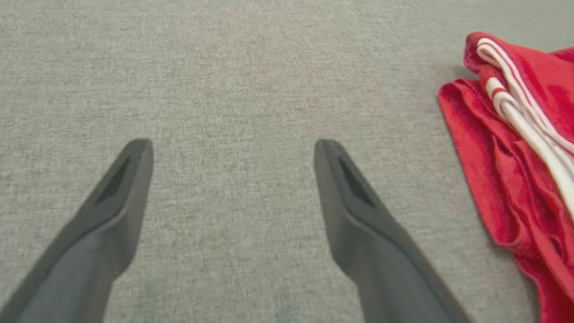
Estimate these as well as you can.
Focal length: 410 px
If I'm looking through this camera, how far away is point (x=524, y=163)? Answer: 19.9 centimetres
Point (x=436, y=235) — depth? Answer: 17.9 centimetres
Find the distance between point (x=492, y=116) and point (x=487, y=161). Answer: 2.7 centimetres
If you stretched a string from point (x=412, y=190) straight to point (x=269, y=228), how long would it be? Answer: 6.8 centimetres
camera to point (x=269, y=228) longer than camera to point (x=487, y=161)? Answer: No
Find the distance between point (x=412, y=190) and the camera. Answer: 19.0 centimetres
